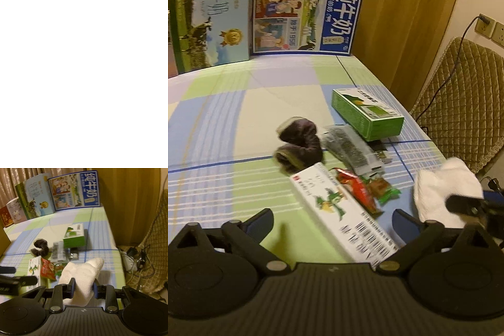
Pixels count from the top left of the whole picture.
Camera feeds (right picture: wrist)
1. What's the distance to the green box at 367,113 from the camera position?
0.238 m
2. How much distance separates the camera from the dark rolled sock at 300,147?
0.204 m
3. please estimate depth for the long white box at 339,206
0.174 m
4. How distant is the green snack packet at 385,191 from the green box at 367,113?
0.100 m
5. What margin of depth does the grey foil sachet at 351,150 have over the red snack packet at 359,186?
0.038 m
